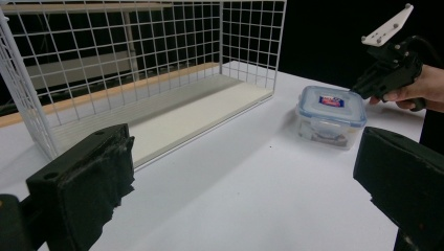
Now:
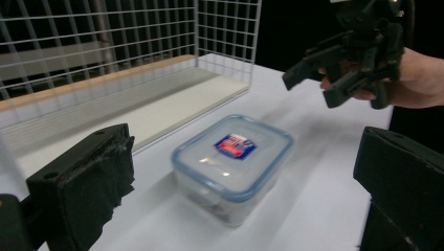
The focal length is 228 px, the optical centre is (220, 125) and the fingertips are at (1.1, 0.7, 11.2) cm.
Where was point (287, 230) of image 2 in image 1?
[305, 229]
